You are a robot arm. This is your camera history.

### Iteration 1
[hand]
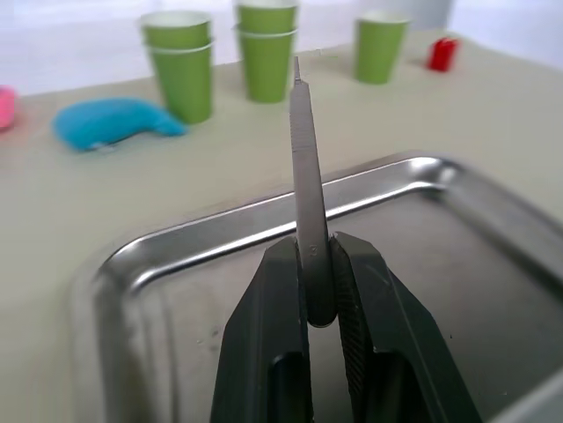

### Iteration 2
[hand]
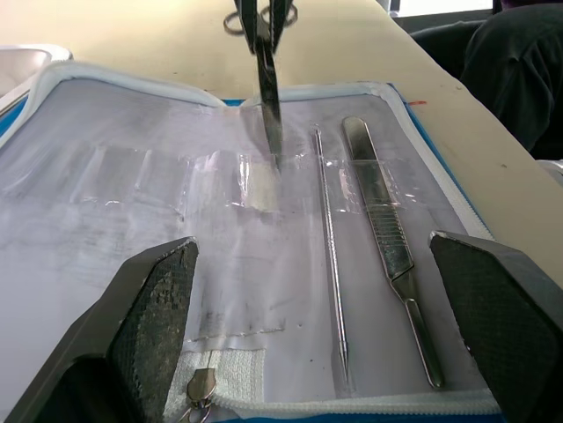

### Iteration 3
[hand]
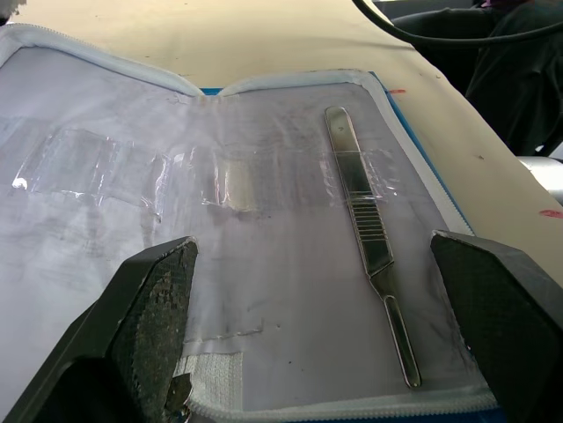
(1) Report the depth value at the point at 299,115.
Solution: Approximately 6.0 in.
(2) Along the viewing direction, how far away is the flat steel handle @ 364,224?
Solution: Approximately 4.3 in.
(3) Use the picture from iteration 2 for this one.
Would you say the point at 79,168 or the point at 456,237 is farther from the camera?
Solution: The point at 79,168.
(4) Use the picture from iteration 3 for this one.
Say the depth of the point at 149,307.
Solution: Approximately 2.6 in.
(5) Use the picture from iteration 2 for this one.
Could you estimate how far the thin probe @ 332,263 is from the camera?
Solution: Approximately 4.1 in.
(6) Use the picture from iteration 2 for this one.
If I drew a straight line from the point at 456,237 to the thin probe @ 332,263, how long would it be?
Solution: Approximately 1.4 in.
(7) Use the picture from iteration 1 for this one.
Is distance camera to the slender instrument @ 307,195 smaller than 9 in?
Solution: Yes.
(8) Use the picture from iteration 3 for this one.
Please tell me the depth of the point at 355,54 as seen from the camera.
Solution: Approximately 8.4 in.
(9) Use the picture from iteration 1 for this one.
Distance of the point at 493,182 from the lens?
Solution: Approximately 11.3 in.
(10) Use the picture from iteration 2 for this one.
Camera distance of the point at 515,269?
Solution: Approximately 2.6 in.
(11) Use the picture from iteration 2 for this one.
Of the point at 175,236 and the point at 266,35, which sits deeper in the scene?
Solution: The point at 266,35.
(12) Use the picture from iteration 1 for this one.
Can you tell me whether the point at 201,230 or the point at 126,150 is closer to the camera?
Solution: The point at 201,230.
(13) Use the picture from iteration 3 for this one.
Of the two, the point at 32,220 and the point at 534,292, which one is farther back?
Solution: The point at 32,220.
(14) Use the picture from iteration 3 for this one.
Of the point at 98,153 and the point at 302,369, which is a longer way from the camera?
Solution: The point at 98,153.
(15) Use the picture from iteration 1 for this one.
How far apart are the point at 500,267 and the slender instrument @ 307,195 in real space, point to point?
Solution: Approximately 8.4 in.
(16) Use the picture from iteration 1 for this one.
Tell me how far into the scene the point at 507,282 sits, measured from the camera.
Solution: Approximately 9.3 in.
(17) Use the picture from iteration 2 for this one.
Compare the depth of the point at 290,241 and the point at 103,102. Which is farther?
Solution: The point at 103,102.
